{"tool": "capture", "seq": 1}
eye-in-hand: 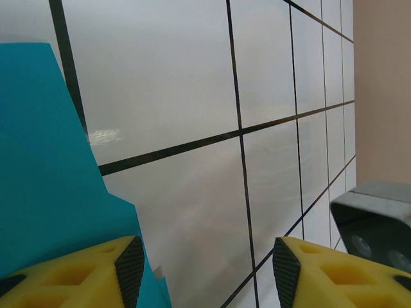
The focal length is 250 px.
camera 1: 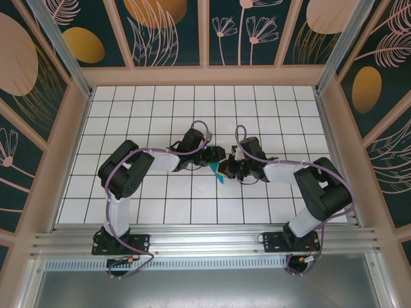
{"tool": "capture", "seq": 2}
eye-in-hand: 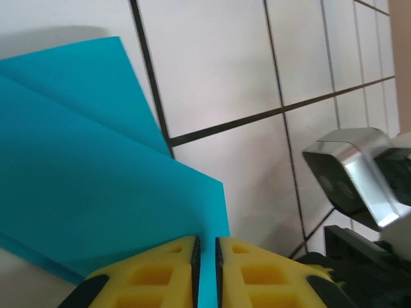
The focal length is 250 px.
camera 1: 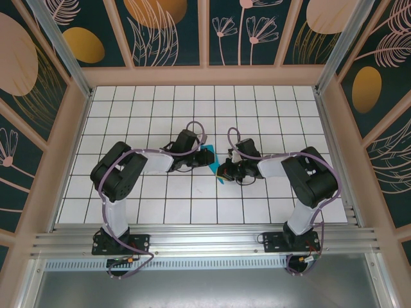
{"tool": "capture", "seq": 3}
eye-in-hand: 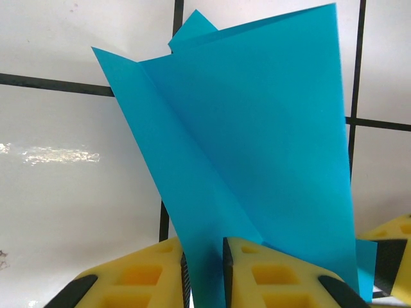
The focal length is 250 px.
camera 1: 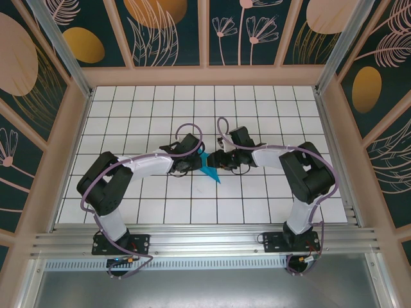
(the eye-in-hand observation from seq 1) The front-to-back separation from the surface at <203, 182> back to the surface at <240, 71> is 1.0 in.
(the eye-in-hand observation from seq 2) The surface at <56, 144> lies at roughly 2.7 in from the camera.
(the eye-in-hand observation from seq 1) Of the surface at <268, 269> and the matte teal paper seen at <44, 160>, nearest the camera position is the matte teal paper seen at <44, 160>.
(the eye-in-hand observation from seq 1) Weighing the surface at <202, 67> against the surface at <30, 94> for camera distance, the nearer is the surface at <30, 94>.
